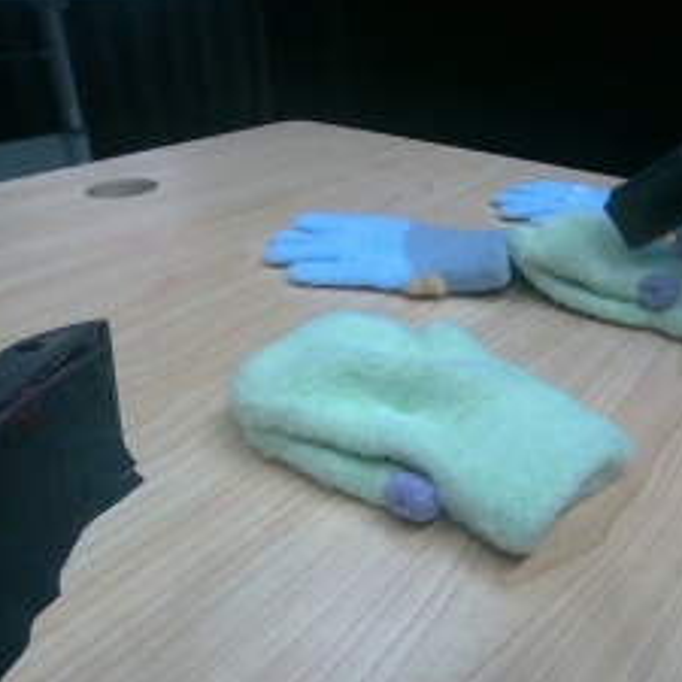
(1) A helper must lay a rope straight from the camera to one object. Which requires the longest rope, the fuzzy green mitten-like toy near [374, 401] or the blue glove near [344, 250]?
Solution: The blue glove
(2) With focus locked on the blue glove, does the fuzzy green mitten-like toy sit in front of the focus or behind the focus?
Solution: In front of the focus
